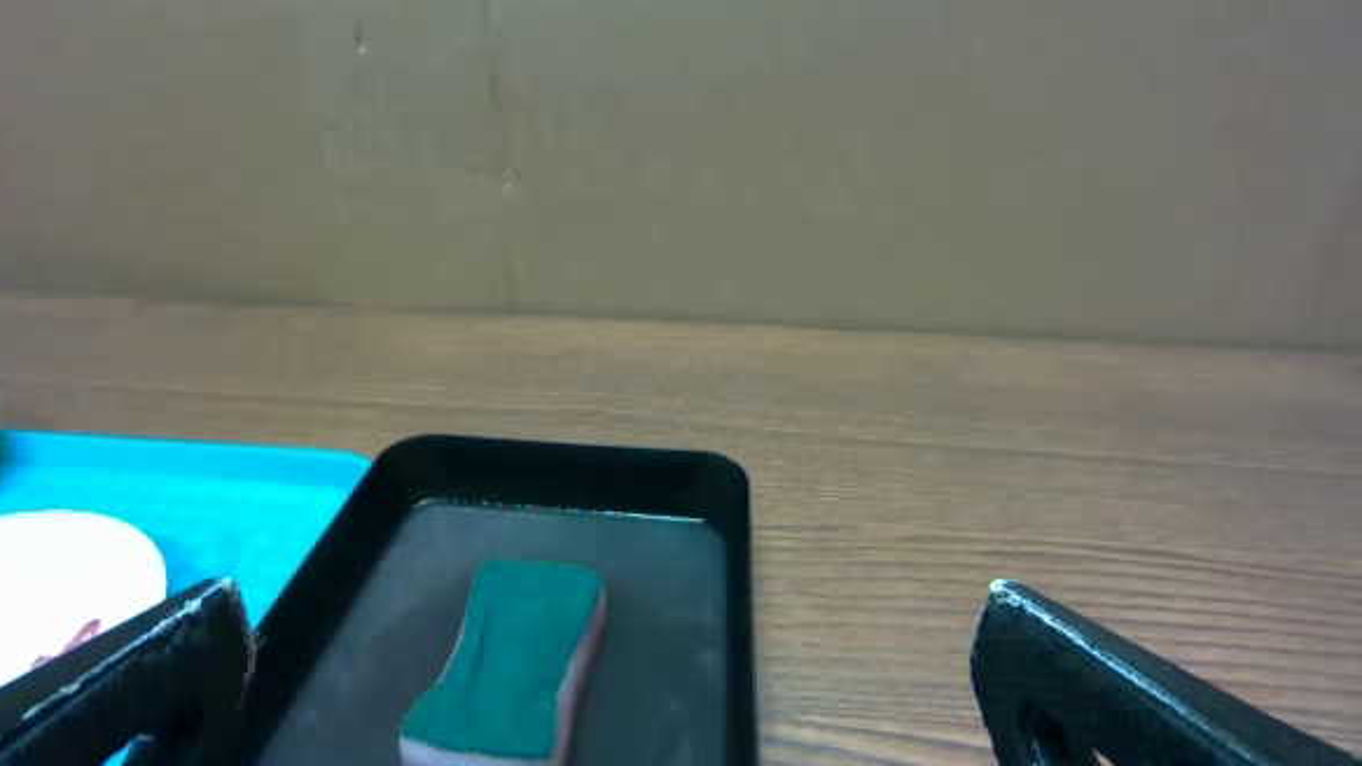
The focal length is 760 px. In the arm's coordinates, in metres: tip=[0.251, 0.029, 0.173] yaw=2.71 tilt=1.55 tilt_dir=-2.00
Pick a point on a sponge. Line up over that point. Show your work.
Sponge: pixel (491, 718)
Going straight down, the gripper lands: below the picture
Offset right in the picture ≈ -0.042 m
Offset up in the picture ≈ 0.106 m
Picture right, in the arm's axes = (cos(yaw), sin(yaw)) = (cos(2.71), sin(2.71)) = (-0.908, 0.418)
Picture up, in the arm's axes = (-sin(yaw), cos(yaw)) = (-0.418, -0.908)
Move = offset right × picture right + offset up × picture up = -0.042 × (-0.908, 0.418) + 0.106 × (-0.418, -0.908) = (-0.006, -0.114) m
Goal = tip + move = (0.251, 0.029) + (-0.006, -0.114) = (0.245, -0.085) m
Distance to move = √((-0.006)² + (-0.114)²) = 0.114 m
Lined up already (within 0.02 m)? 0.114 ≥ 0.02, so no
